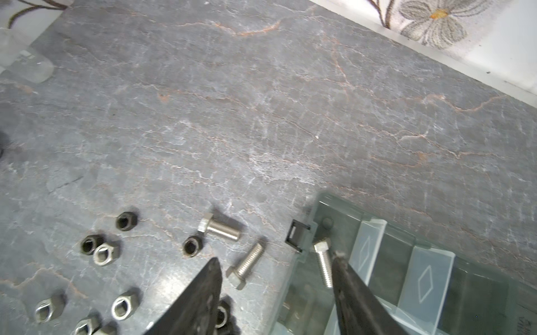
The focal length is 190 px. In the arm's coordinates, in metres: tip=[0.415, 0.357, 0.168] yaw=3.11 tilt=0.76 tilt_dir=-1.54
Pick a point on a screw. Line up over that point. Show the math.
Screw: pixel (324, 264)
Spot straight below the gripper: (280, 243)
Error right in the image ~ 0.048 m
Error up in the image ~ -0.019 m
Image right, in the arm's axes = (cos(yaw), sin(yaw)) = (cos(3.11), sin(3.11)) = (-1.000, 0.032)
Image up, in the arm's axes = (-sin(yaw), cos(yaw)) = (-0.032, -1.000)
Move = error right * image right + error up * image up = 0.048 * (-1.000, 0.032) + (-0.019) * (-0.032, -1.000) = (-0.047, 0.021) m
Target = tip + move = (0.415, 0.357) + (-0.047, 0.021) = (0.368, 0.378) m
Length of the move = sqrt((-0.047)**2 + 0.021**2) = 0.051 m
Lined up to begin with (within 0.02 m)? 0.051 >= 0.02, so no
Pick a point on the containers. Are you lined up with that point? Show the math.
Containers: pixel (372, 246)
Spot straight below the gripper: (280, 243)
Error right in the image ~ 0.088 m
Error up in the image ~ 0.002 m
Image right, in the arm's axes = (cos(yaw), sin(yaw)) = (cos(3.11), sin(3.11)) = (-1.000, 0.032)
Image up, in the arm's axes = (-sin(yaw), cos(yaw)) = (-0.032, -1.000)
Move = error right * image right + error up * image up = 0.088 * (-1.000, 0.032) + 0.002 * (-0.032, -1.000) = (-0.088, 0.001) m
Target = tip + move = (0.415, 0.357) + (-0.088, 0.001) = (0.327, 0.358) m
Length of the move = sqrt((-0.088)**2 + 0.001**2) = 0.088 m
Lined up (within 0.02 m)? 0.088 >= 0.02, so no
